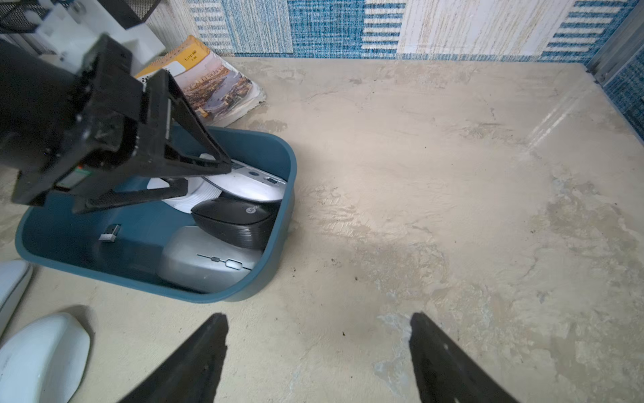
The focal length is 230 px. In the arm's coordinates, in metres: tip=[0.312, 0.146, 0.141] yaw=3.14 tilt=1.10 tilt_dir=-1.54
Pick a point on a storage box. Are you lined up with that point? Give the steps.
Storage box: pixel (290, 163)
Where the gripper would land, going straight down: (327, 354)
Error right in the picture: about -0.034 m
Error up in the picture: about 0.151 m
Picture right, in the arm's axes = (cos(yaw), sin(yaw)) = (cos(3.14), sin(3.14)) = (-1.000, 0.002)
Picture up, in the arm's axes = (-sin(yaw), cos(yaw)) = (-0.002, -1.000)
Move = error right * picture right + error up * picture up = -0.034 * (-1.000, 0.002) + 0.151 * (-0.002, -1.000) = (0.034, -0.151) m
New position = tip + move = (0.312, 0.146) + (0.034, -0.151) = (0.346, -0.005) m
Length of the move = sqrt(0.034^2 + (-0.151)^2) = 0.155 m
Lined up (within 0.02 m)? 0.155 >= 0.02, so no
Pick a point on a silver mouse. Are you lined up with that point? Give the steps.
Silver mouse: pixel (206, 259)
Where the gripper would land, going straight down: (327, 354)
Error right in the picture: about -0.116 m
Error up in the picture: about 0.070 m
Picture right, in the arm's axes = (cos(yaw), sin(yaw)) = (cos(3.14), sin(3.14)) = (-1.000, 0.002)
Picture up, in the arm's axes = (-sin(yaw), cos(yaw)) = (-0.002, -1.000)
Move = error right * picture right + error up * picture up = -0.116 * (-1.000, 0.002) + 0.070 * (-0.002, -1.000) = (0.116, -0.070) m
New position = tip + move = (0.312, 0.146) + (0.116, -0.070) = (0.428, 0.076) m
Length of the move = sqrt(0.116^2 + (-0.070)^2) = 0.135 m
Lined up (within 0.02 m)? 0.135 >= 0.02, so no
